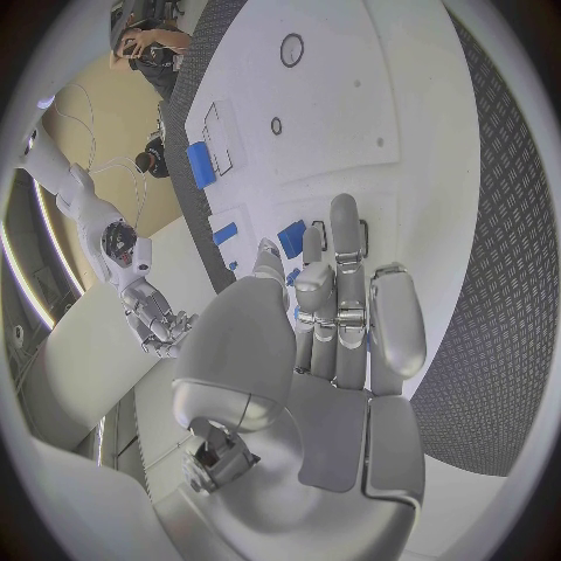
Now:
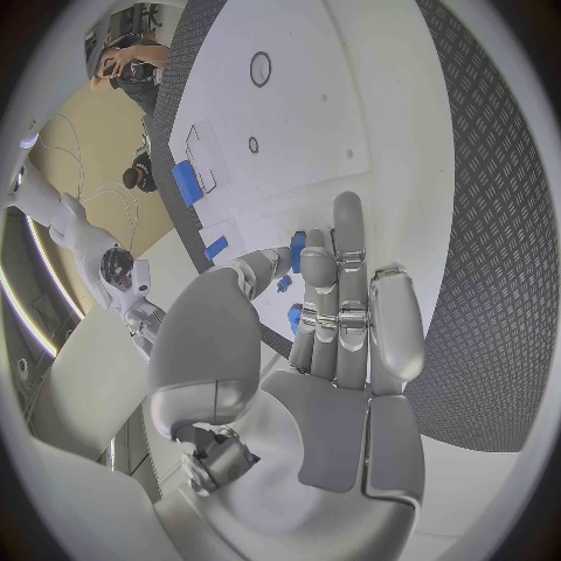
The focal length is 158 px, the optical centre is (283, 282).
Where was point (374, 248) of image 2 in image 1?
[396, 245]
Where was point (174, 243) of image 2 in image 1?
[181, 230]
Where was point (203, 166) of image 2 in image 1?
[220, 147]
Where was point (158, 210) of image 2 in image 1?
[167, 196]
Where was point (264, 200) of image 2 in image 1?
[282, 185]
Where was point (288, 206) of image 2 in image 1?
[307, 193]
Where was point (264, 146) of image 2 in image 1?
[288, 128]
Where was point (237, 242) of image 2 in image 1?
[247, 229]
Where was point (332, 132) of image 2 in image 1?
[362, 119]
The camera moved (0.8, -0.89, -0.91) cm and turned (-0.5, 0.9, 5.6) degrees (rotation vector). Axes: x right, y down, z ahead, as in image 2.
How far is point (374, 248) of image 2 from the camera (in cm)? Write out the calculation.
In image 1: (396, 245)
Lens distortion: too large to triangulate
Depth by eye ≈ 10.1 cm
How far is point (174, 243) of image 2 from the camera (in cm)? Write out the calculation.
In image 1: (181, 230)
Lens distortion: too large to triangulate
Depth by eye ≈ 123.3 cm
